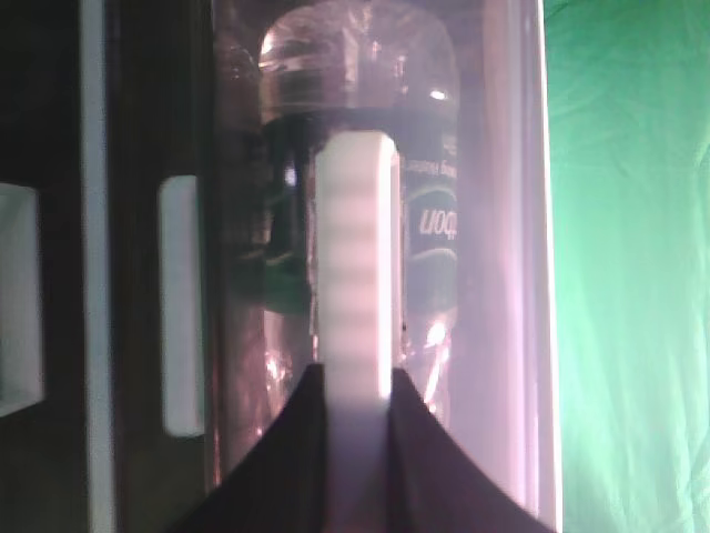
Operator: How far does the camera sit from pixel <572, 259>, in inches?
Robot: 14.9 in or so.
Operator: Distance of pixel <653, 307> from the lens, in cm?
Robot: I'd say 36.3 cm.
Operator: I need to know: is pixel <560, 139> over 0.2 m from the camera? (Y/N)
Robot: Y.
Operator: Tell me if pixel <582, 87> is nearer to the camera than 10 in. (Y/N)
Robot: N.
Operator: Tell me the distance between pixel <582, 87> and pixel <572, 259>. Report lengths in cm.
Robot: ~12.1 cm
